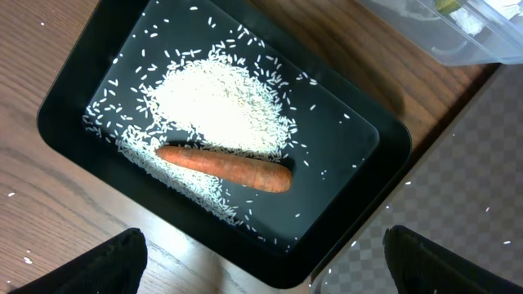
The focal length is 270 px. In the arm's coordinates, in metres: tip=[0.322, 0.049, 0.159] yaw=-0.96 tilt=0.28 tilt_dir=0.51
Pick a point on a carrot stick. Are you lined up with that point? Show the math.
Carrot stick: pixel (264, 175)
Going straight down, the gripper lands at: (258, 151)
Error right in the image ≈ 0.006 m
Error up in the image ≈ -0.018 m
Image right, in the arm's axes = (cos(yaw), sin(yaw)) = (cos(-0.96), sin(-0.96)) = (0.574, -0.819)
Image up, in the arm's axes = (-sin(yaw), cos(yaw)) = (0.819, 0.574)
Move = error right × image right + error up × image up = 0.006 × (0.574, -0.819) + (-0.018) × (0.819, 0.574) = (-0.011, -0.015) m
Goal = tip + move = (0.322, 0.049) + (-0.011, -0.015) = (0.311, 0.034) m
Length of the move = √((-0.011)² + (-0.015)²) = 0.019 m
Lined up (within 0.02 m)? 0.019 < 0.02, so yes
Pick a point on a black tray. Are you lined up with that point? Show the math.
Black tray: pixel (338, 199)
Going straight down, the gripper lands at: (258, 151)
Error right in the image ≈ 0.082 m
Error up in the image ≈ -0.047 m
Image right, in the arm's axes = (cos(yaw), sin(yaw)) = (cos(-0.96), sin(-0.96)) = (0.574, -0.819)
Image up, in the arm's axes = (-sin(yaw), cos(yaw)) = (0.819, 0.574)
Move = error right × image right + error up × image up = 0.082 × (0.574, -0.819) + (-0.047) × (0.819, 0.574) = (0.009, -0.094) m
Goal = tip + move = (0.322, 0.049) + (0.009, -0.094) = (0.331, -0.045) m
Length of the move = √(0.009² + (-0.094)²) = 0.094 m
Lined up (within 0.02 m)? 0.094 ≥ 0.02, so no
